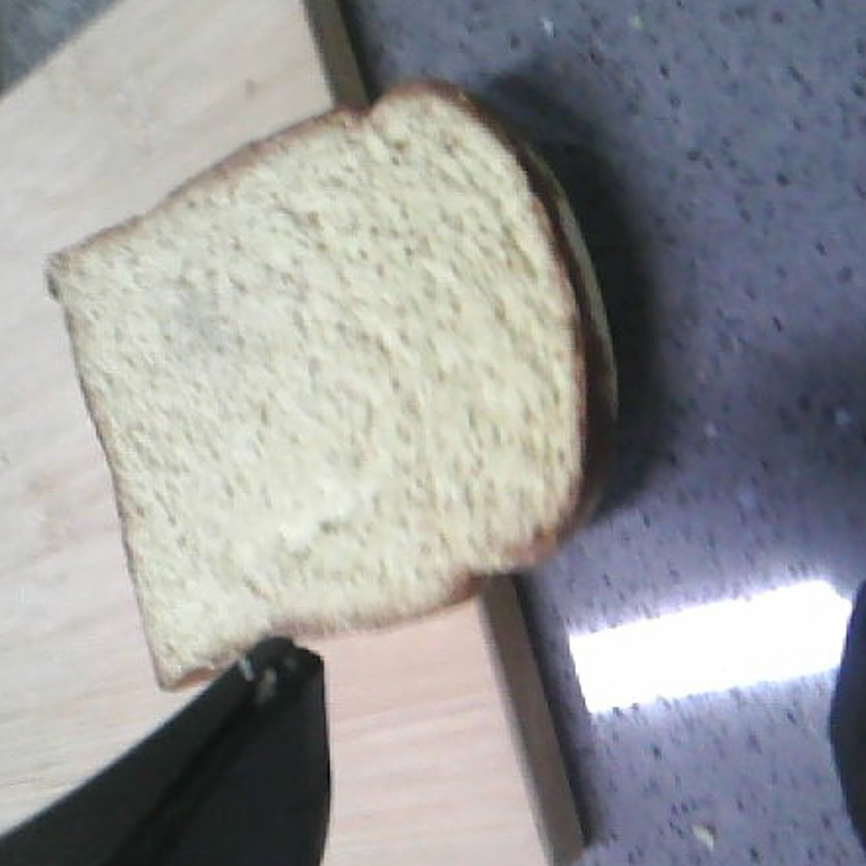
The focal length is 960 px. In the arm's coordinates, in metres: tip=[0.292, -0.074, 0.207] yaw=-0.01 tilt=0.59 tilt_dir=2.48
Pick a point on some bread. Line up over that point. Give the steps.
Bread: at (344, 354)
Spot straight below the gripper: (799, 575)
Error right in the picture ≈ -0.093 m
Error up in the picture ≈ 0.050 m
Picture right, in the arm's axes = (cos(yaw), sin(yaw)) = (cos(-0.01), sin(-0.01)) = (1.000, -0.010)
Picture up, in the arm's axes = (-sin(yaw), cos(yaw)) = (0.010, 1.000)
Move = error right * picture right + error up * picture up = -0.093 * (1.000, -0.010) + 0.050 * (0.010, 1.000) = (-0.092, 0.051) m
New position = tip + move = (0.292, -0.074) + (-0.092, 0.051) = (0.200, -0.023) m
Distance to move = sqrt((-0.092)^2 + 0.051^2) = 0.105 m
Already lined up (within 0.02 m)? 0.105 >= 0.02, so no
